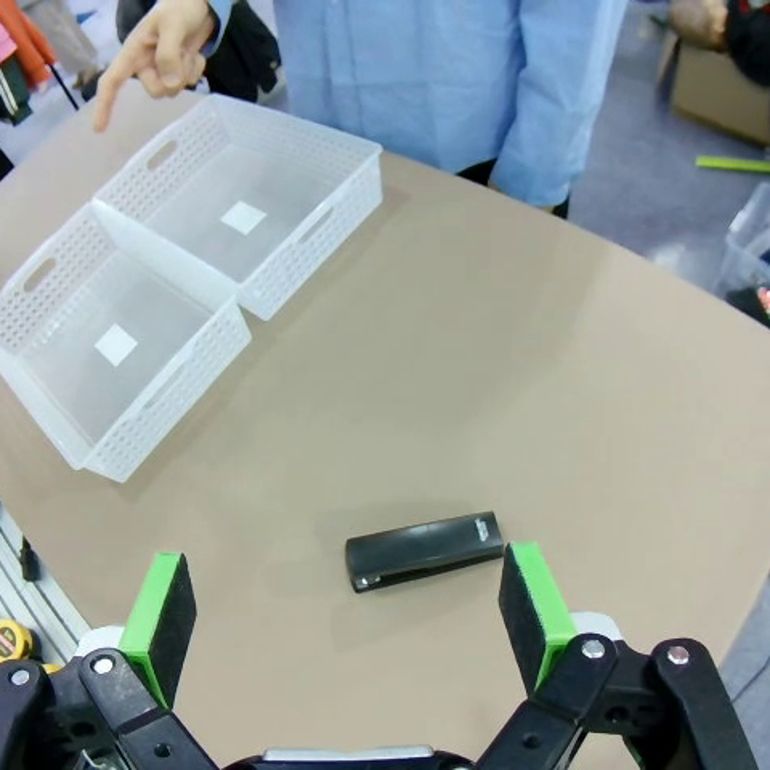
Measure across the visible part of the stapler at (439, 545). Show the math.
Physical size ≈ 11.3 cm
Endpoints: (347, 567), (499, 531)
Size in pixels = √((499 − 347)² + (567 − 531)²) = 156 px
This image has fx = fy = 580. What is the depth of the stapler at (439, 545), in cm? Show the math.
Distance from the camera = focal length × physical size ÷ size in pixels = 580 × 11.3 ÷ 156 = 42.0 cm
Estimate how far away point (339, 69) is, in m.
0.614
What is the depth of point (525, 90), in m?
0.542
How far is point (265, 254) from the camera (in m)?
0.620
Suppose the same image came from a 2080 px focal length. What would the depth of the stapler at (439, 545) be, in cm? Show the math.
Distance from the camera = focal length × physical size ÷ size in pixels = 2080 × 11.3 ÷ 156 = 150.7 cm
